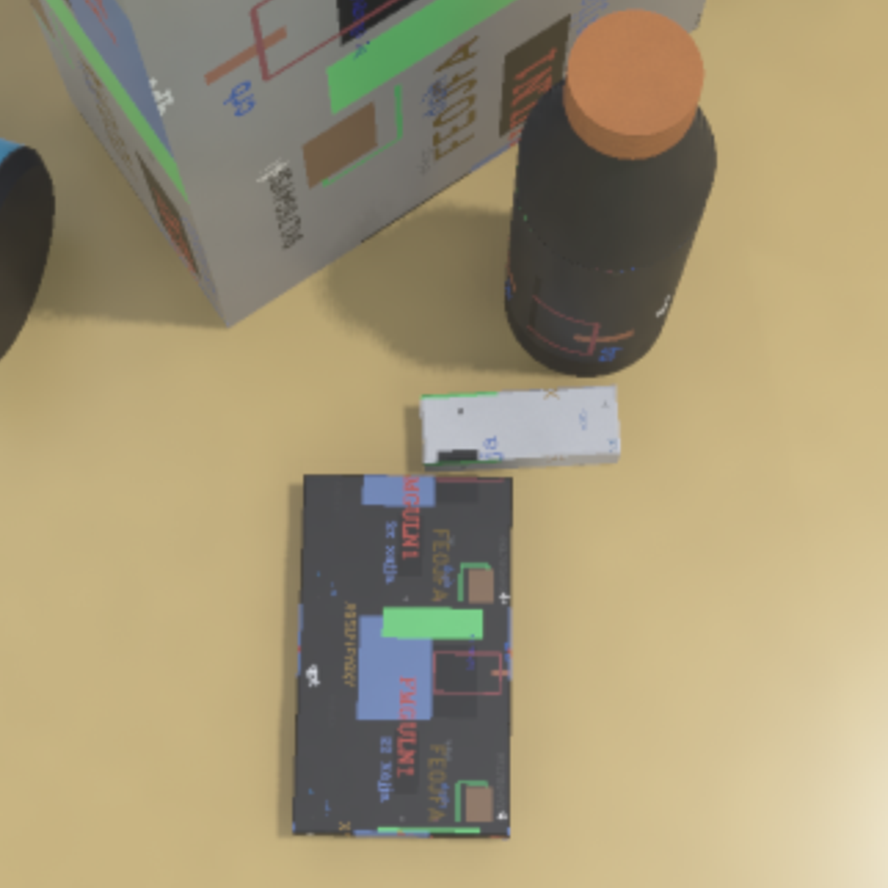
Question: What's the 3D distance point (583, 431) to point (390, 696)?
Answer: About 92 mm.

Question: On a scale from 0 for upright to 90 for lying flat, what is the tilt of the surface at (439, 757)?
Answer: About 90°.

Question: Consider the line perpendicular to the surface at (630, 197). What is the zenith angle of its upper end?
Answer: About 70°.

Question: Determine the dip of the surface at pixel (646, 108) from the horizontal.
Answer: About 0°.

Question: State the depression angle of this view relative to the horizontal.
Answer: About 75°.

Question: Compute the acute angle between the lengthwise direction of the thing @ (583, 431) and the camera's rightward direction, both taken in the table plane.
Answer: About 3°.

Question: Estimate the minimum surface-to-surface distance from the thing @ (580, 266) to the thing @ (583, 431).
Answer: About 6 mm.

